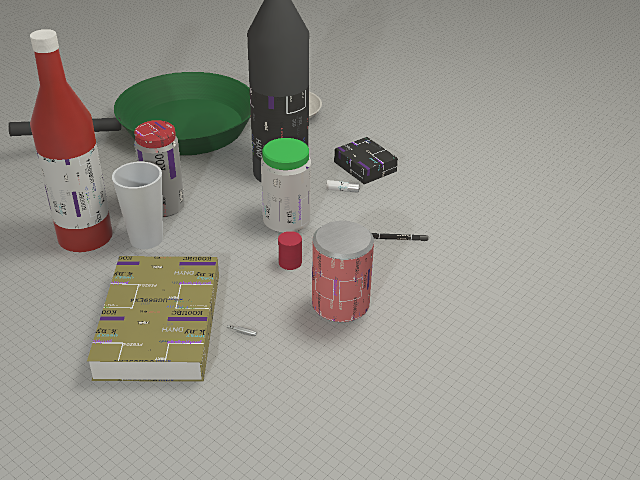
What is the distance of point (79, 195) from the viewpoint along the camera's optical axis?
3.419 feet

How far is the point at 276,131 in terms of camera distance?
3.841 ft

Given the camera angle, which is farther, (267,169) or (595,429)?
(267,169)

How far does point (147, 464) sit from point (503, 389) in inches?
15.90

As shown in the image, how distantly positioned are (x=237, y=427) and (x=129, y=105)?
0.72 meters

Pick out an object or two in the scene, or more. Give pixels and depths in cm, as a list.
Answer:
- jar (286, 185): 108.0 cm
- cylinder (290, 250): 105.2 cm

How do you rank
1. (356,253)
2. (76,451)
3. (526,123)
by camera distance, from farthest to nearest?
(526,123)
(356,253)
(76,451)

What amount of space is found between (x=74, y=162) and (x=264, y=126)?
0.949 feet

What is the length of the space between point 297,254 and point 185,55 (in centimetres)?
70.8

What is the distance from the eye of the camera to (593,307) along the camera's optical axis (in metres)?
1.02

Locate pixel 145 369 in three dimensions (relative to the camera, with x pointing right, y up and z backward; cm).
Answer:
(-19.9, -14.7, -90.3)

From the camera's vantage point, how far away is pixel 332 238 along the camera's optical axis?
949mm

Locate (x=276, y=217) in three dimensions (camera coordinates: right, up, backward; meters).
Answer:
(-0.061, 0.032, -1.116)

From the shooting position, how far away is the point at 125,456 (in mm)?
830

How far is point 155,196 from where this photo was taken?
3.463 feet

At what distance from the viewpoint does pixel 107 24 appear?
171.7cm

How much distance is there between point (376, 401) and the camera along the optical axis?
89.3cm

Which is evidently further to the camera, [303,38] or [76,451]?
[303,38]
